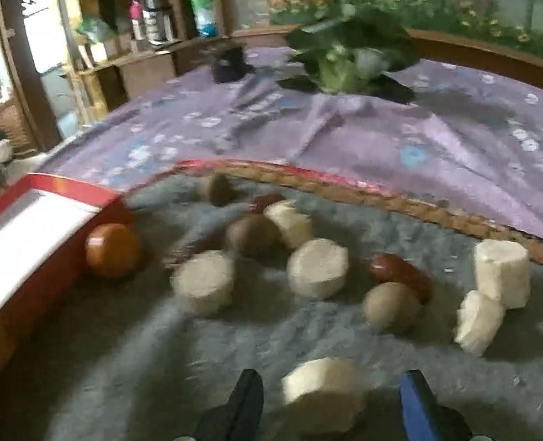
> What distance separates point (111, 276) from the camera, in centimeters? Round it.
Approximately 18 centimeters.
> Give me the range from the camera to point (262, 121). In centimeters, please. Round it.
It's about 35 centimeters away.
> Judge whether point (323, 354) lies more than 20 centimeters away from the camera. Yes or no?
No
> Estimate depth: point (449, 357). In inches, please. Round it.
Its depth is about 5 inches.
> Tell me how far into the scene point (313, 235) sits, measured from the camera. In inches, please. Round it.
It's 7 inches away.
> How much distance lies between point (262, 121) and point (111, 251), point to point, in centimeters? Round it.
Estimated: 22 centimeters.
